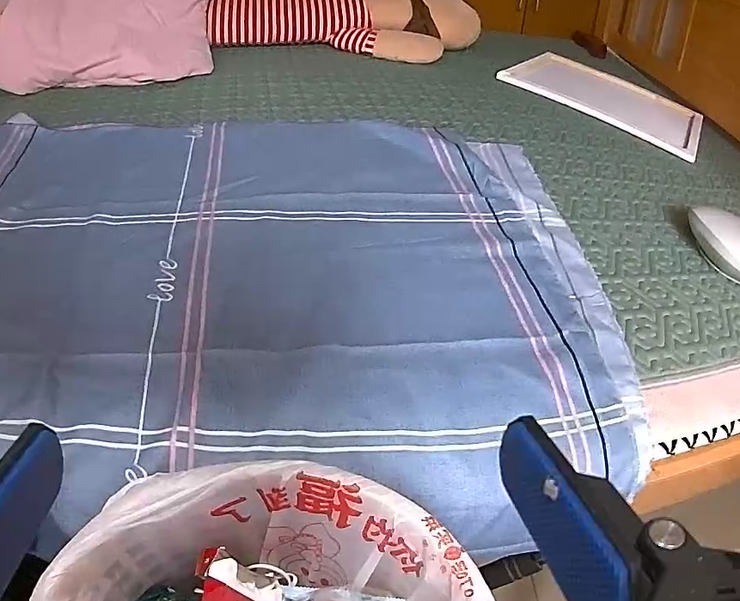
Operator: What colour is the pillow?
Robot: The pillow is pink.
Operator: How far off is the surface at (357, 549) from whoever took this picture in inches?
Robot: 13.2 inches
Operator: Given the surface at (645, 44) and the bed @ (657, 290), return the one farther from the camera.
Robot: the surface at (645, 44)
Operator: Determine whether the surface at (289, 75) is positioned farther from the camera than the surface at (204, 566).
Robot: yes
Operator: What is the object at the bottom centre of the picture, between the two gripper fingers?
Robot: It is a trash bin lined with a plastic bag.
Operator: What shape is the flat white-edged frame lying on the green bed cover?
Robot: It is a long rectangle.
